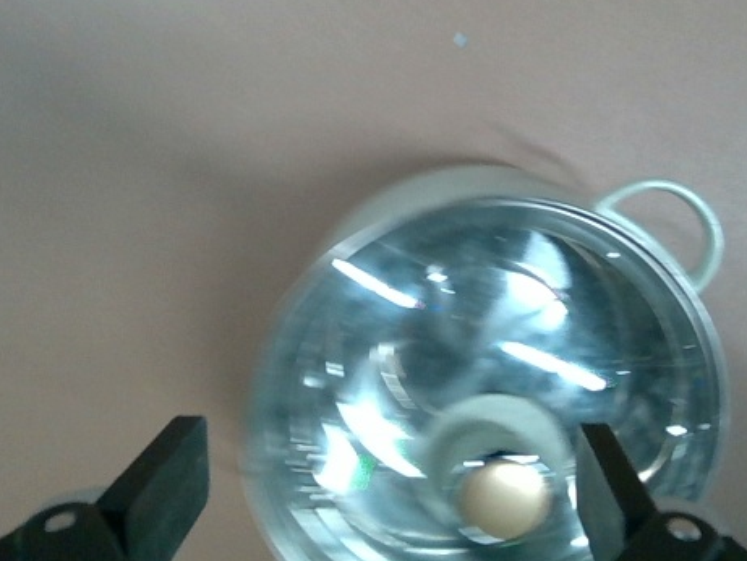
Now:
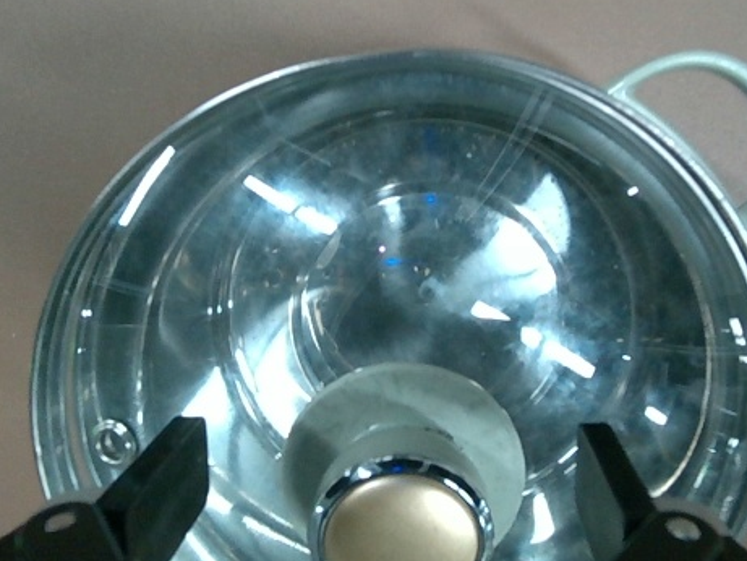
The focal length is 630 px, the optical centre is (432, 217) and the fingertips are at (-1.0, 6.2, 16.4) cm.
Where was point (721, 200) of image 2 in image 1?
[675, 274]
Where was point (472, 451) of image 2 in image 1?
[533, 447]
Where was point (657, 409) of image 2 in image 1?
[644, 408]
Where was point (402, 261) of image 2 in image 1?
[454, 317]
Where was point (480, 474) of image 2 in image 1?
[544, 457]
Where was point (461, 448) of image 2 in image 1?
[527, 446]
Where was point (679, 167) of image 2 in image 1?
[646, 257]
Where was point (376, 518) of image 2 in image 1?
[485, 490]
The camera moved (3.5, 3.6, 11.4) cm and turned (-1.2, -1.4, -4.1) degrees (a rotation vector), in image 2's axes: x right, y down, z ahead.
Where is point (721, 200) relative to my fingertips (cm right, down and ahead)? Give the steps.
Same point in image 1: (675, 274)
Lens distortion: small
Without the rotation = (675, 274) rotated by (1.2, 1.4, 4.1) degrees = (688, 279)
Disparity in y = 279 - 200 = 79 px
Pixels from centre = 279 - 217 = 62 px
Depth = (focal length · move down - pixels from centre · move ahead) / disparity = (630 · 3.6 - 62 · 11.4) / 79 = (2268 - 706.8) / 79 = 1561.2 / 79 = 19.8 cm
Right of the camera = (x - centre x) · depth / focal length = (721 - 432) · 19.8 / 630 = 9.1 cm
Down from the camera = (y - centre y) · depth / focal length = (200 - 217) · 19.8 / 630 = -0.5 cm
Offset = (right, down, depth) - fingertips = (9.1, -0.5, 19.8) - (-1.0, 6.2, 16.4) = (10.1, -6.7, 3.4) cm
Between the fingers? no
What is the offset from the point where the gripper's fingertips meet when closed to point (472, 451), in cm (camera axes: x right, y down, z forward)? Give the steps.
Same point in image 1: (533, 447)
Lens distortion: small
Without the rotation = (533, 447) rotated by (1.2, 1.4, 4.1) degrees = (532, 440)
Disparity in x = 532 - 472 = 60 px
Pixels from centre = 532 - 432 = 100 px
Depth = (focal length · move right - pixels from centre · move ahead) / disparity = (630 · 3.5 - 100 · 11.4) / 60 = (2205 - 1140) / 60 = 1065 / 60 = 17.8 cm
Right of the camera = (x - centre x) · depth / focal length = (472 - 432) · 17.8 / 630 = 1.1 cm
Down from the camera = (y - centre y) · depth / focal length = (451 - 217) · 17.8 / 630 = 6.6 cm
Offset = (right, down, depth) - fingertips = (1.1, 6.6, 17.8) - (-1.0, 6.2, 16.4) = (2.1, 0.4, 1.4) cm
Between the fingers? maybe
